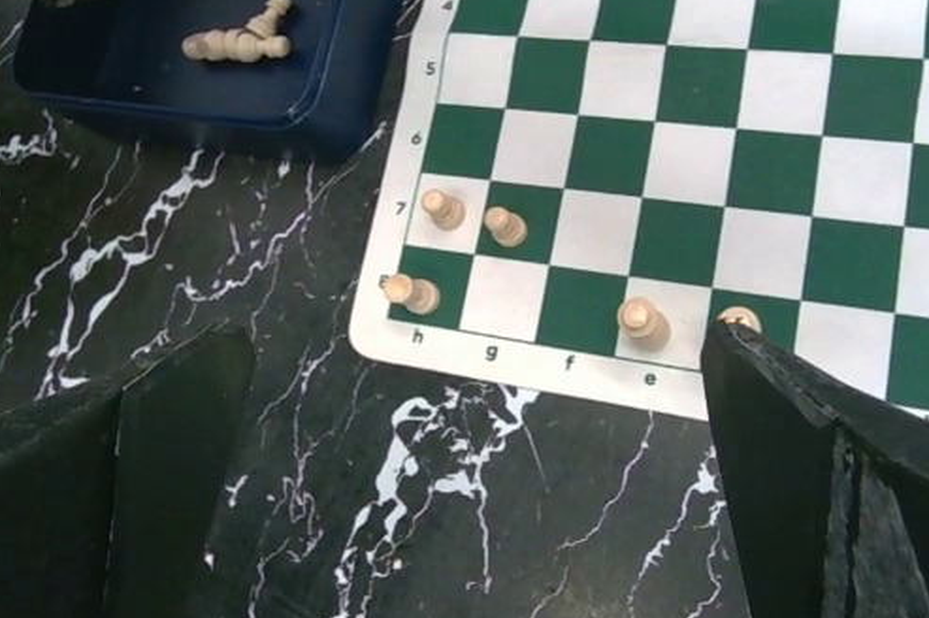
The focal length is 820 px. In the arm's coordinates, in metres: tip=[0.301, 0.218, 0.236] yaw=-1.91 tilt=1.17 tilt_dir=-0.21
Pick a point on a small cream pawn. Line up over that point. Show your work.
Small cream pawn: pixel (409, 291)
Spot straight below the gripper: (642, 417)
Offset right in the picture ≈ -0.095 m
Offset up in the picture ≈ 0.055 m
Picture right, in the arm's axes = (cos(yaw), sin(yaw)) = (cos(-1.91), sin(-1.91)) = (-0.333, -0.943)
Picture up, in the arm's axes = (-sin(yaw), cos(yaw)) = (0.943, -0.333)
Move = offset right × picture right + offset up × picture up = -0.095 × (-0.333, -0.943) + 0.055 × (0.943, -0.333) = (0.083, 0.071) m
New position = tip + move = (0.301, 0.218) + (0.083, 0.071) = (0.384, 0.289) m
Distance to move = √(0.083² + 0.071²) = 0.109 m
Lined up before moving (within 0.02 m)? 0.109 ≥ 0.02, so no
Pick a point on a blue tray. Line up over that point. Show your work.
Blue tray: pixel (104, 68)
Spot straight below the gripper: (642, 417)
Offset right in the picture ≈ -0.301 m
Offset up in the picture ≈ 0.207 m
Picture right, in the arm's axes = (cos(yaw), sin(yaw)) = (cos(-1.91), sin(-1.91)) = (-0.333, -0.943)
Picture up, in the arm's axes = (-sin(yaw), cos(yaw)) = (0.943, -0.333)
Move = offset right × picture right + offset up × picture up = -0.301 × (-0.333, -0.943) + 0.207 × (0.943, -0.333) = (0.295, 0.215) m
New position = tip + move = (0.301, 0.218) + (0.295, 0.215) = (0.596, 0.433) m
Distance to move = √(0.295² + 0.215²) = 0.365 m
Lined up before moving (within 0.02 m)? 0.365 ≥ 0.02, so no
